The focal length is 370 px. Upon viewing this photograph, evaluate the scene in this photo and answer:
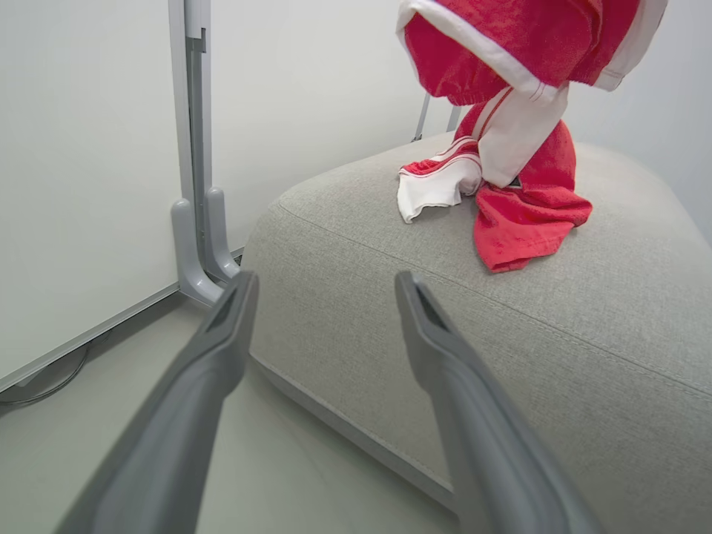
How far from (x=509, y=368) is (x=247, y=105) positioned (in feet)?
2.004

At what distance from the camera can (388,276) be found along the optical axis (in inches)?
14.06

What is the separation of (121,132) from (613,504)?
0.673 meters

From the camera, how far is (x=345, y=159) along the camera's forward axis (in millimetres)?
1067

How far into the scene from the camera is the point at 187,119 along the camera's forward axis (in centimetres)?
55.4

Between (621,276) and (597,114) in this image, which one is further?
(597,114)

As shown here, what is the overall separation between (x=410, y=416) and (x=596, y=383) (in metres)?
0.174

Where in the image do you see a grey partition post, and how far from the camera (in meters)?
(198, 186), 0.632 meters

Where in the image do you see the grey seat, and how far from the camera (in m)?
[531, 349], 0.306 m

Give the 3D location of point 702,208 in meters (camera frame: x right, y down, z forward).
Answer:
(1.024, -0.174, 1.072)

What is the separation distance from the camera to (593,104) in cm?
111.7

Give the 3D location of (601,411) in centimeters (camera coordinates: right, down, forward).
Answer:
(18.9, 11.1, 28.6)

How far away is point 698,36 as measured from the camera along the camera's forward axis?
36.06 inches

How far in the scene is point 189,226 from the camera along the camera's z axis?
63.8cm

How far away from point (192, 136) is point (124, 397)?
435 millimetres

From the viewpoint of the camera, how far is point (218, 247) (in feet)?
2.371

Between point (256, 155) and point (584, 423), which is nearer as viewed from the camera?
point (584, 423)

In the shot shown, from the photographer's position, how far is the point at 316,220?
0.407m

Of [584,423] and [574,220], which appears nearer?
[584,423]
